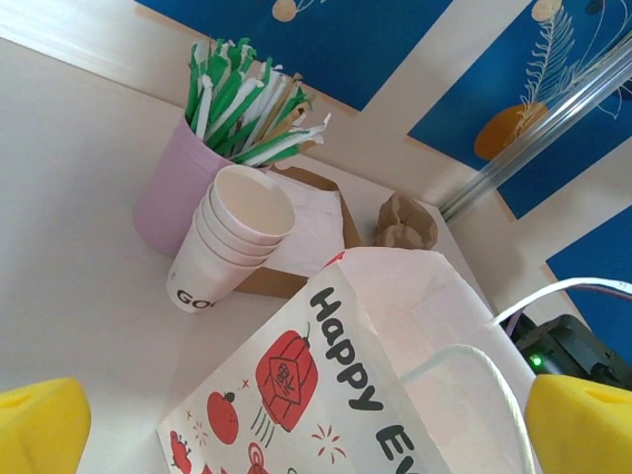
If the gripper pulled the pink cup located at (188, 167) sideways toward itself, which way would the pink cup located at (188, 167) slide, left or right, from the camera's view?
right
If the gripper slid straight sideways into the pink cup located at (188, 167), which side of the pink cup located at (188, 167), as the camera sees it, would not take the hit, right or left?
left
